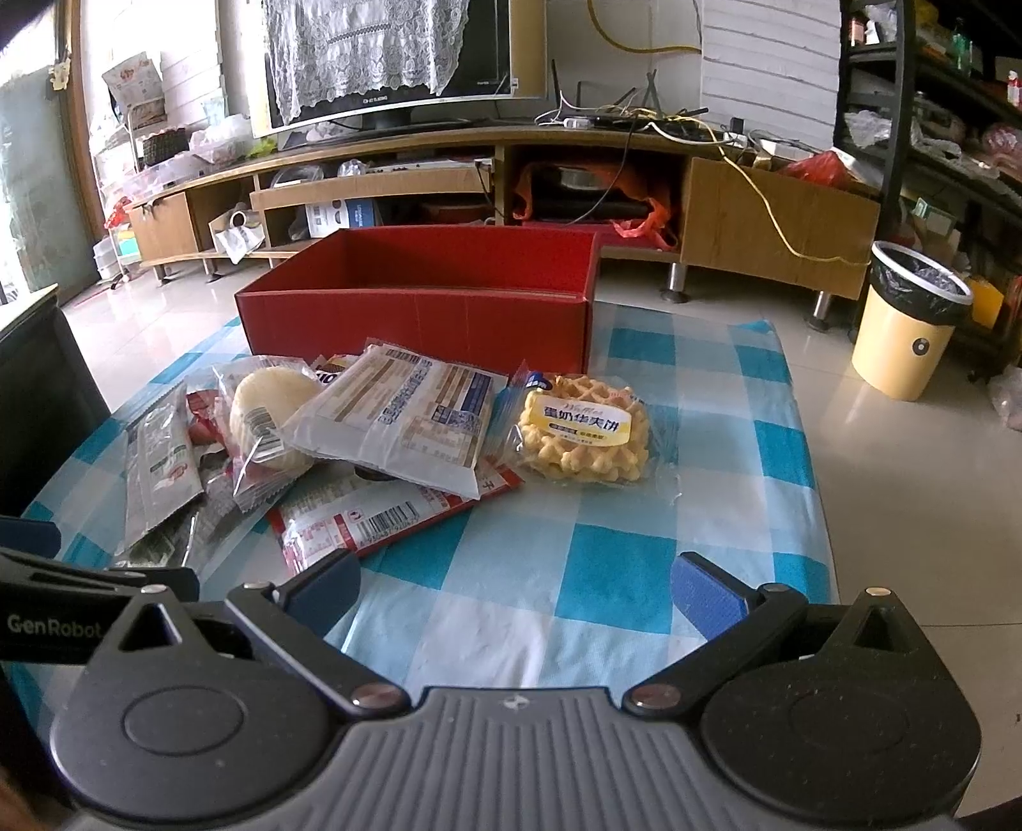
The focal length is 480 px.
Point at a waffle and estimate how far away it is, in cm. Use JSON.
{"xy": [585, 424], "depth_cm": 26.4}
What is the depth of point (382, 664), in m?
0.192
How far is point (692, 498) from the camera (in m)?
0.260
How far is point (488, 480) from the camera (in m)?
0.261
